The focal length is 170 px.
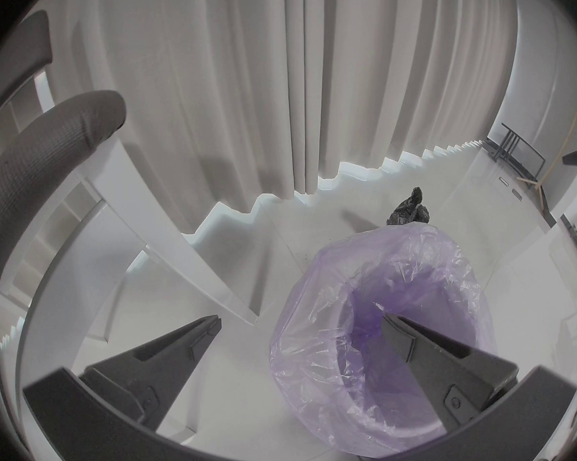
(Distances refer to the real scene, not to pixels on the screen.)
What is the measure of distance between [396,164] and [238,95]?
31.70 inches

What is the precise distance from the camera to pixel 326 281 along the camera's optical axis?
18.7 centimetres

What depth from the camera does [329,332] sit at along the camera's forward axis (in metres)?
0.16

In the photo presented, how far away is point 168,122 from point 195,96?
9.5cm

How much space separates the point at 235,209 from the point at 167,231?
1.555 feet

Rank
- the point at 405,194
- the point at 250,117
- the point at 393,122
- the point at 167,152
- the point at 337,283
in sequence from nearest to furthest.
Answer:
the point at 337,283, the point at 167,152, the point at 250,117, the point at 393,122, the point at 405,194

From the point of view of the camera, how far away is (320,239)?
0.52 meters

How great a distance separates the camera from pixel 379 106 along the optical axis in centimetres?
49.8

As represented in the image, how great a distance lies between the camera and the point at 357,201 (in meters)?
0.62

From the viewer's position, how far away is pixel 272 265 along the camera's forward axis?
47.2cm

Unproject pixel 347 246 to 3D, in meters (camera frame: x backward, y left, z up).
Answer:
(-0.204, -0.072, -0.019)

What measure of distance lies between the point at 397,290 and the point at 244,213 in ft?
1.58

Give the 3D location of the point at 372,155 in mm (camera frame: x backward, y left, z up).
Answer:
(-655, -355, 320)

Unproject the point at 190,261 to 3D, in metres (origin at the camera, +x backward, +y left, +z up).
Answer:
(-0.140, 0.087, -0.028)

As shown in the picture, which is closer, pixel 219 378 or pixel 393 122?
pixel 219 378

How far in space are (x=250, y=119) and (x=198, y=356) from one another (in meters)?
0.49

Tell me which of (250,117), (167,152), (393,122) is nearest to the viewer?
(167,152)

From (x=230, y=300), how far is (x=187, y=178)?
38.1 cm

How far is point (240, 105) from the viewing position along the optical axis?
1.212 ft

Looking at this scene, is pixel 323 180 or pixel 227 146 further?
pixel 323 180

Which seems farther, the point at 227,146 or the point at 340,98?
the point at 340,98

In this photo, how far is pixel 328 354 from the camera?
5.79 inches

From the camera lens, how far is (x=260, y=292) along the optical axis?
0.42 m
